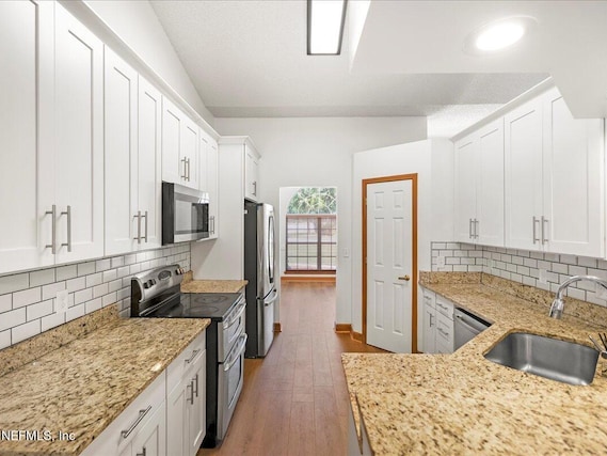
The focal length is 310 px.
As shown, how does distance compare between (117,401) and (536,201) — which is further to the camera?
(536,201)

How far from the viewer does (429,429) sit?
86 centimetres

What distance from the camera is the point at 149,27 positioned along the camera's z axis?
8.11 ft

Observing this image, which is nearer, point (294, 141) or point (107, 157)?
point (107, 157)

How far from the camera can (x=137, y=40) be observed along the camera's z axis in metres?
2.29

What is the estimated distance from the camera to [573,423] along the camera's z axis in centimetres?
91

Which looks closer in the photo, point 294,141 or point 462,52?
point 462,52

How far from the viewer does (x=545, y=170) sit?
2180 mm

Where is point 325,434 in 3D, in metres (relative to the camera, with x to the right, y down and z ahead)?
(0.17, 1.54, 2.32)

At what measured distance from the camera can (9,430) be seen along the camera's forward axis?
893 mm

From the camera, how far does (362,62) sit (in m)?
1.03

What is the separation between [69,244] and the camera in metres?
1.22

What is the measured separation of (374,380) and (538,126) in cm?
213

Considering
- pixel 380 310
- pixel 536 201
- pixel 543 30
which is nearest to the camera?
pixel 543 30

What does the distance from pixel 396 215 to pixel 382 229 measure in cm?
25

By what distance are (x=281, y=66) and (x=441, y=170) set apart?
6.75ft

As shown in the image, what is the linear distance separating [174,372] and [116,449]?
20.4 inches

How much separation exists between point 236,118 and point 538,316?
13.6 ft

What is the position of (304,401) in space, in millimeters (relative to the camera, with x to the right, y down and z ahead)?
(7, 1528, 2739)

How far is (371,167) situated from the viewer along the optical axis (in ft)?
13.1

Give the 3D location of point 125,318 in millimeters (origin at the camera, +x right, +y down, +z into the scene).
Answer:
(-1206, 613, 2074)

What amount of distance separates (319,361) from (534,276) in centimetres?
227

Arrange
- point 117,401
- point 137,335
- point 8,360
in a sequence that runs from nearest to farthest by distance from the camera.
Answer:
point 117,401, point 8,360, point 137,335
